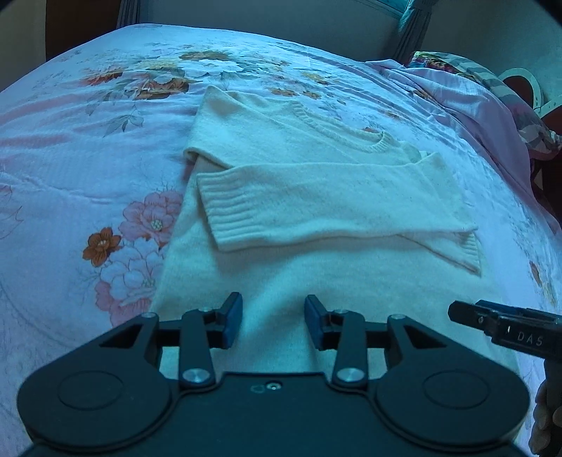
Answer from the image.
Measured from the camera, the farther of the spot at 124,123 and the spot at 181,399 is the spot at 124,123.
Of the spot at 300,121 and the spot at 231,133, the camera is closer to the spot at 231,133.
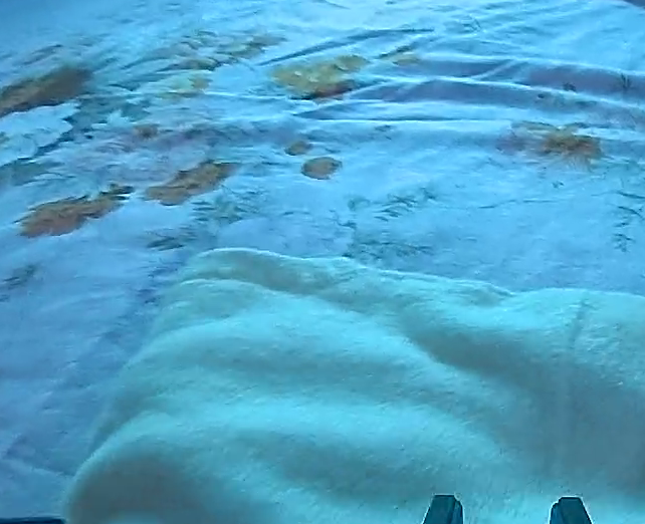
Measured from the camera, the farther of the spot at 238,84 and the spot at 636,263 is the spot at 238,84.
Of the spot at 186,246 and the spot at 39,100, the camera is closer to the spot at 186,246.
